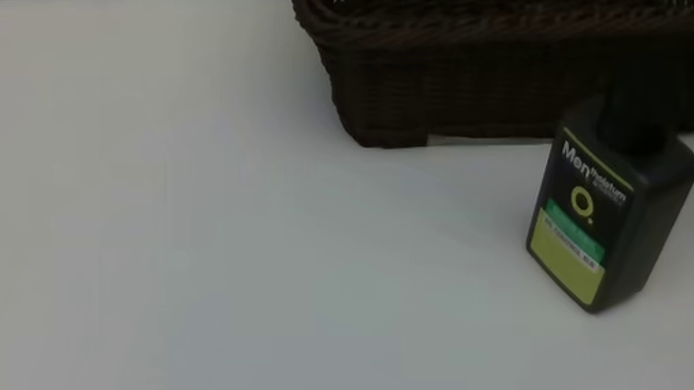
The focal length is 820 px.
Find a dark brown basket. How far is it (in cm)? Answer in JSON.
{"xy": [421, 61], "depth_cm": 45.7}
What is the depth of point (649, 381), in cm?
41.1
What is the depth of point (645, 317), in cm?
43.5
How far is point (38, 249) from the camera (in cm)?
47.0
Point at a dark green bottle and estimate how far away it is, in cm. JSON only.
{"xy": [621, 174], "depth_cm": 36.5}
